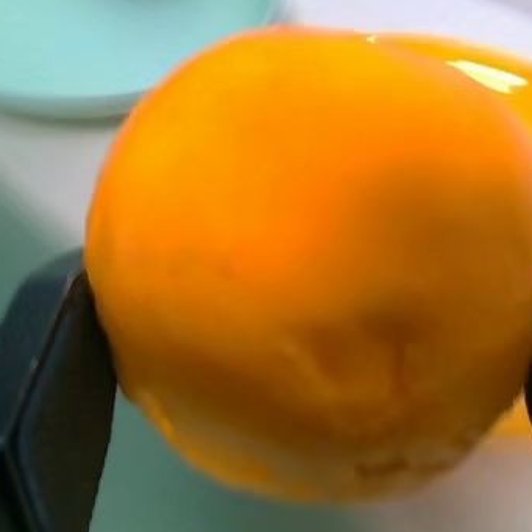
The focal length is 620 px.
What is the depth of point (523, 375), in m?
0.078
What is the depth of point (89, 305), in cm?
7.7
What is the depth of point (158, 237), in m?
0.069
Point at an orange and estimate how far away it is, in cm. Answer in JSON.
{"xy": [319, 242], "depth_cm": 6.6}
